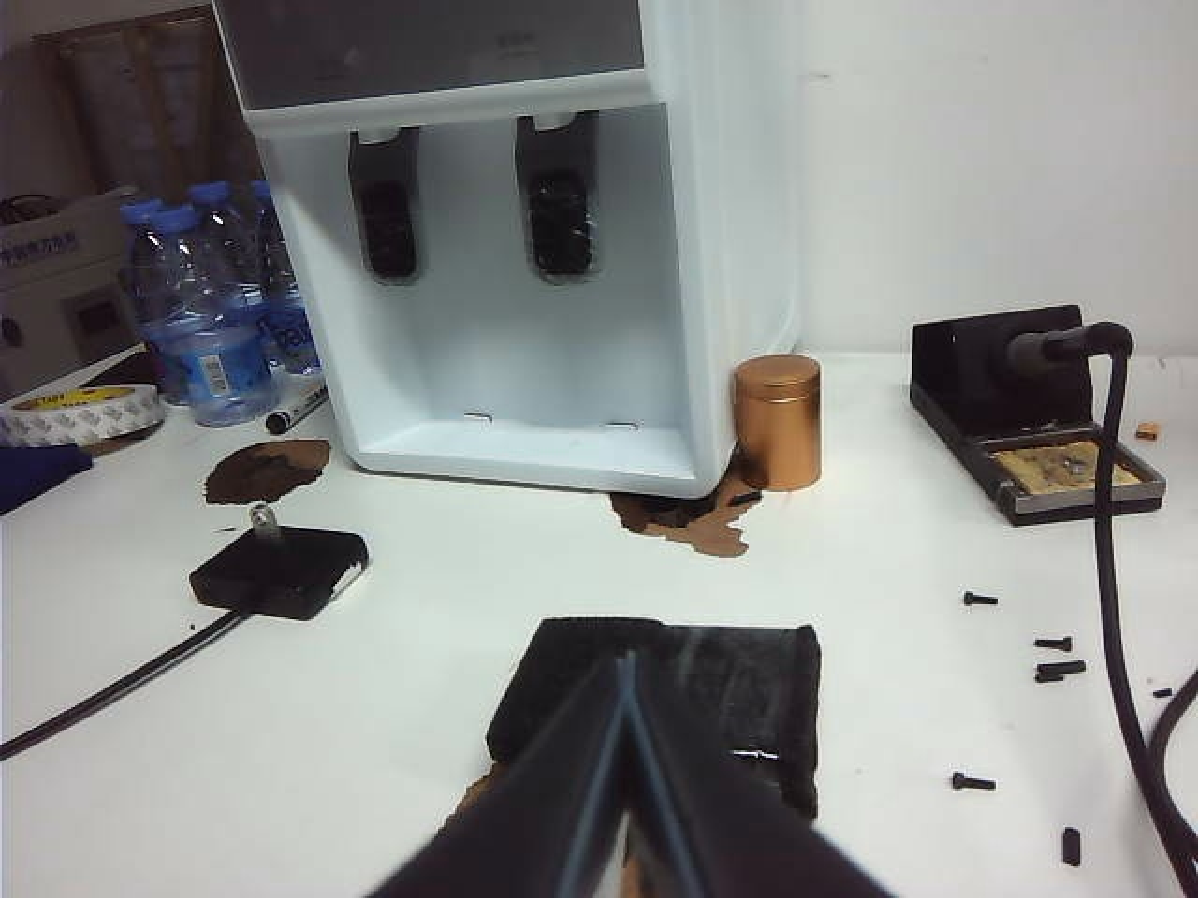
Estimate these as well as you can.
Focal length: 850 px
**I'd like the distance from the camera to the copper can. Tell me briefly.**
Estimated at 45.1 cm.

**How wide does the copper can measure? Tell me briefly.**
Maybe 4.4 cm.

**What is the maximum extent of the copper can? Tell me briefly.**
It comes to about 7.4 cm.

